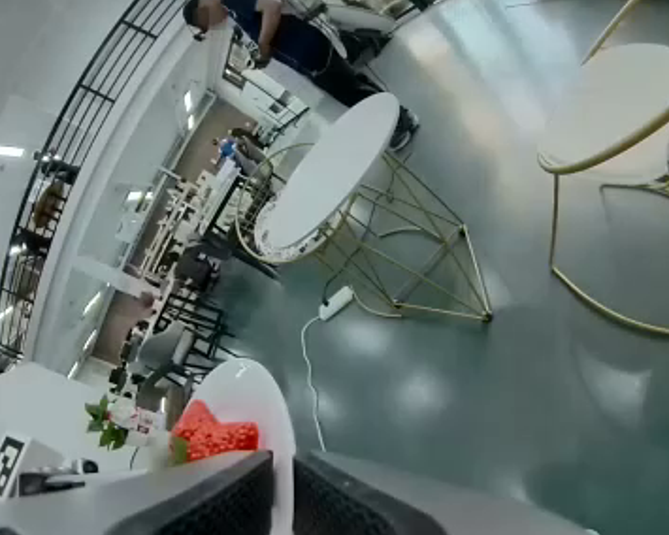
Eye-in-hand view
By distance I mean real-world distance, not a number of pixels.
How far is the spot at <464, 80> away from the spot at <340, 219>? -> 5.4 feet
Which of these is closer to the viewer: the spot at <434, 174> or the spot at <110, 136>? -> The spot at <434, 174>
Camera distance of the spot at <464, 80>? -> 5.9 feet
Estimate the distance between the camera and the spot at <340, 219>. -> 3.3 feet
What is the Euclidean distance between the spot at <434, 174> and the spot at <51, 193>? -> 19.0 feet
